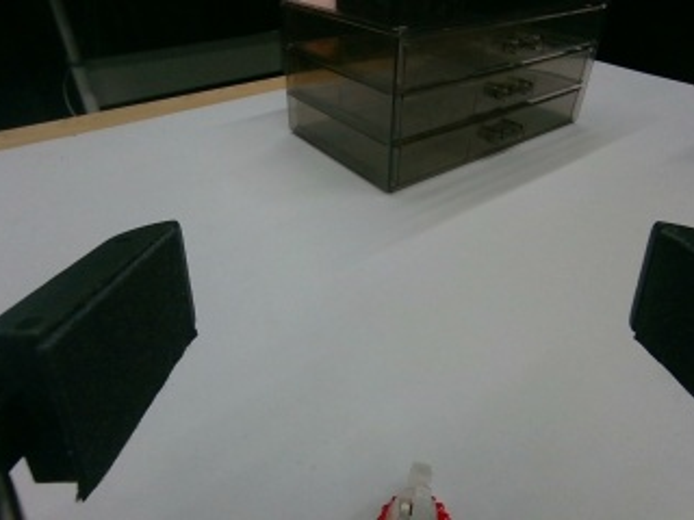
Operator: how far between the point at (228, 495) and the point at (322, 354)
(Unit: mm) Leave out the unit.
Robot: 70
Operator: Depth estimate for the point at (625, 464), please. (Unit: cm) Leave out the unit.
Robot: 17.1
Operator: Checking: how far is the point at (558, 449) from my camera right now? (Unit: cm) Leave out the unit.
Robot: 17.6
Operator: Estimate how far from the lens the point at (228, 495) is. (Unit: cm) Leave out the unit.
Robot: 16.6
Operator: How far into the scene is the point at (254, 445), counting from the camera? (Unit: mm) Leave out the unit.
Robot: 181
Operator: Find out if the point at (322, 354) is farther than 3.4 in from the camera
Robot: yes
